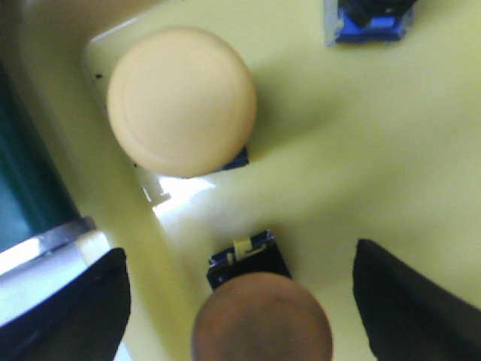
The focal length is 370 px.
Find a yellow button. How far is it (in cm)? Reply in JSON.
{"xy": [181, 98], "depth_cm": 9.5}
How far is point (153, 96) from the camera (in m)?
0.10
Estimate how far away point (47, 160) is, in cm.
11.5
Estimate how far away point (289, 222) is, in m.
0.17
